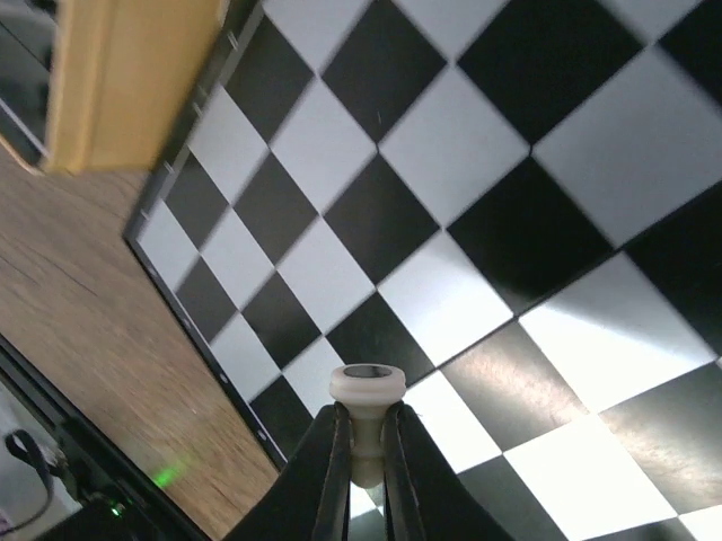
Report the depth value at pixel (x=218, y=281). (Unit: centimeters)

Approx. 18.9cm.

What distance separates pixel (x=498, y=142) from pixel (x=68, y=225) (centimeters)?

Approx. 28.1cm.

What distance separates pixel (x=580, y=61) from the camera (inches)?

Approx. 4.0in.

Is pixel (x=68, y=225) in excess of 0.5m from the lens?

No.

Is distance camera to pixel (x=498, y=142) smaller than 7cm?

No.

